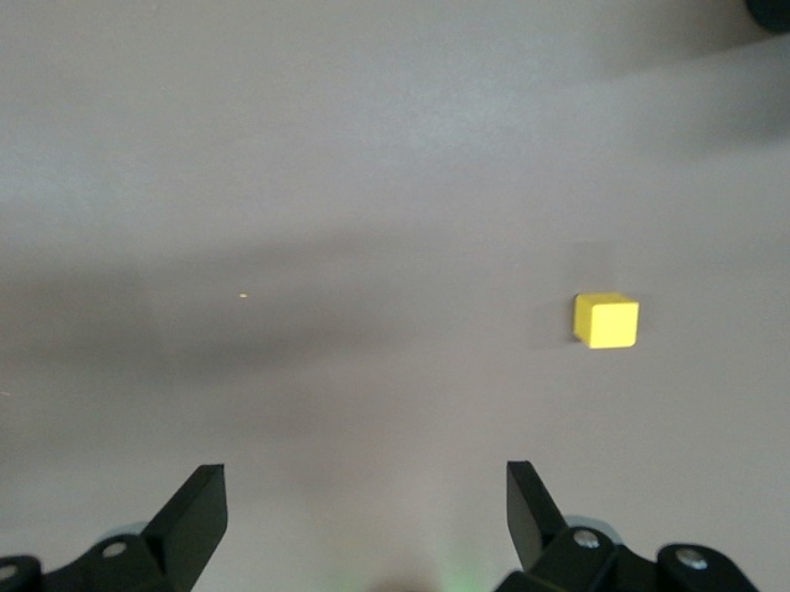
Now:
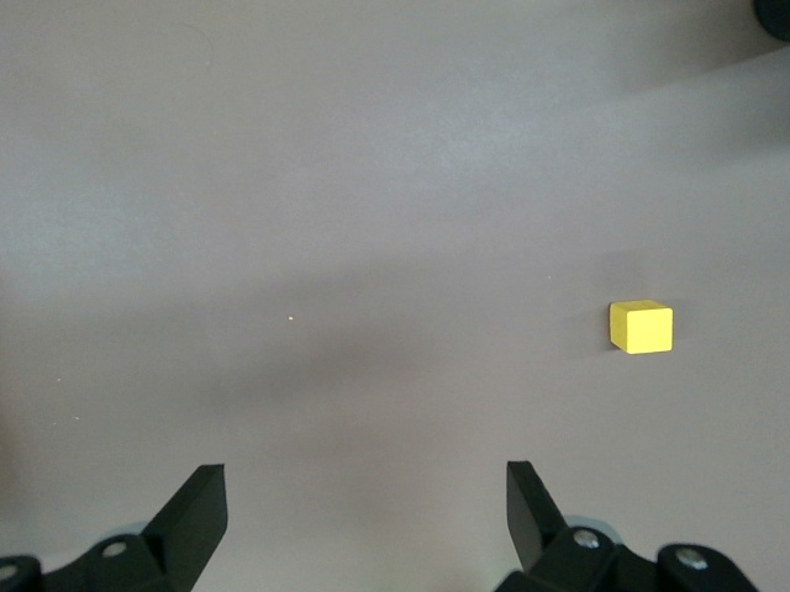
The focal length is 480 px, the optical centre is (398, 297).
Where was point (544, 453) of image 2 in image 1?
[506, 443]
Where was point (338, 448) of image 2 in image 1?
[290, 431]
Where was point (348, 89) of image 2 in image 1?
[313, 49]
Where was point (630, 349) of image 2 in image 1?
[593, 343]
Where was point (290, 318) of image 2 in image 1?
[243, 296]
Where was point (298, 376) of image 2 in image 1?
[249, 356]
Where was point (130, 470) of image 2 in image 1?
[65, 448]
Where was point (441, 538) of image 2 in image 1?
[393, 523]
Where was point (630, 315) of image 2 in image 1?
[596, 307]
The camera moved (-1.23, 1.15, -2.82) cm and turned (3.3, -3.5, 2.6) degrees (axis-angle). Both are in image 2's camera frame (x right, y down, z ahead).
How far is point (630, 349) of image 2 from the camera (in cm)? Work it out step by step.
Match in image 1: (593, 343)
Lens distortion: small
Without the rotation = (593, 343) rotated by (-3.3, 3.5, -2.6) degrees = (632, 363)
Disparity in y = 363 − 349 = 14 px
Pixels from centre = 363 − 297 = 66 px
Depth = (focal length × move down − pixels from centre × move ahead) ÷ disparity = (480 × 1.15 − 66 × (-2.82)) ÷ 14 = (552 − (-186.12)) ÷ 14 = 738.12 ÷ 14 = 52.7 cm
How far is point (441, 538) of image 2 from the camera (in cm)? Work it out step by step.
Match in image 1: (393, 523)
Lens distortion: small
Without the rotation = (393, 523) rotated by (-3.3, 3.5, -2.6) degrees = (434, 558)
Disparity in y = 558 − 538 = 20 px
Pixels from centre = 558 − 297 = 261 px
Depth = (focal length × move down − pixels from centre × move ahead) ÷ disparity = (480 × 1.15 − 261 × (-2.82)) ÷ 20 = (552 − (-736.02)) ÷ 20 = 1288.02 ÷ 20 = 64.4 cm
